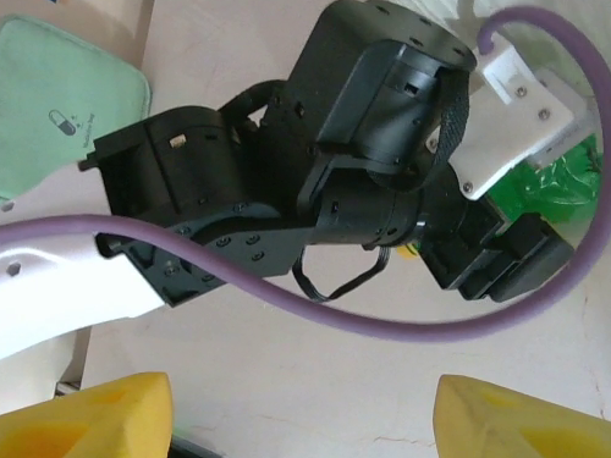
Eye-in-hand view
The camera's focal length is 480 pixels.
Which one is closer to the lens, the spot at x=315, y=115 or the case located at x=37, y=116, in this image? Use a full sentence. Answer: In this photo, of the spot at x=315, y=115 and the case located at x=37, y=116, the one closer to the camera is the spot at x=315, y=115.
